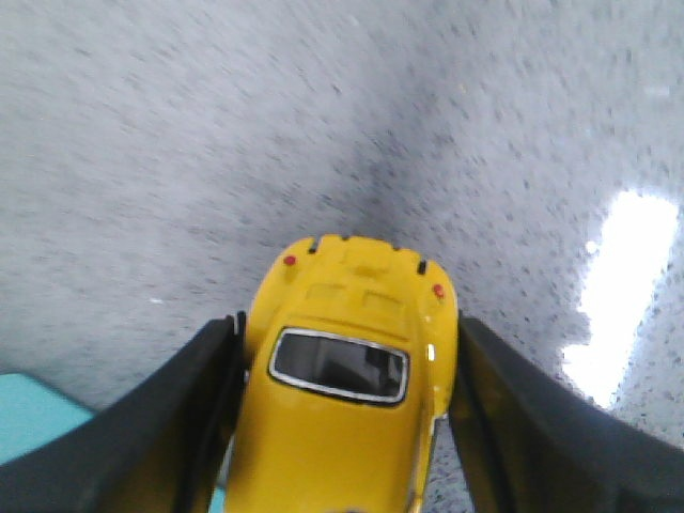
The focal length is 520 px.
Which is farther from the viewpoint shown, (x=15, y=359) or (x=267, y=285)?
(x=15, y=359)

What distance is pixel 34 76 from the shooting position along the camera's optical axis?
268mm

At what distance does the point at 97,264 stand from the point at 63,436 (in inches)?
8.05

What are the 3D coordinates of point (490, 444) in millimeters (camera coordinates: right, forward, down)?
(26, 93, 37)

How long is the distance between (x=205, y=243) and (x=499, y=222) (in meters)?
0.131

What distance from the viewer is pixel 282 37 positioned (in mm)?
233

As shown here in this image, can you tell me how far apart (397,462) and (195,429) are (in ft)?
0.116

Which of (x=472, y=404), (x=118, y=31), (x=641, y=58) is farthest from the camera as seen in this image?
(x=118, y=31)

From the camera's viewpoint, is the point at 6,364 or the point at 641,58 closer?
the point at 641,58

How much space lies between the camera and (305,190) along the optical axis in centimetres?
23.0

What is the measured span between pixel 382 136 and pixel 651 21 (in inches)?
4.21

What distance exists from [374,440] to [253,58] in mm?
190

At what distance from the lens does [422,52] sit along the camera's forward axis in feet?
0.709

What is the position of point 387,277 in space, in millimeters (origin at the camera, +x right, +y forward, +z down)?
(9, 109, 9)

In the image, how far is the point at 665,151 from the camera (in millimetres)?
193

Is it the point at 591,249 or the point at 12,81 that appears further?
the point at 12,81

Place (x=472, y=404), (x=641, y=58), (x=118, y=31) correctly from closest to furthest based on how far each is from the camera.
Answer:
(x=472, y=404), (x=641, y=58), (x=118, y=31)

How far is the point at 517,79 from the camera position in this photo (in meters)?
0.206

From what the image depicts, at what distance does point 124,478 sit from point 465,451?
6.9 cm

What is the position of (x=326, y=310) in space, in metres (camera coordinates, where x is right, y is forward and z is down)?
(-0.003, 0.102, 0.015)

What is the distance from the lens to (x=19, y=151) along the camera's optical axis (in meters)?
0.271

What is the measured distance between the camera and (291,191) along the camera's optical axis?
0.232 meters

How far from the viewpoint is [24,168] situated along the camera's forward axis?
270 millimetres
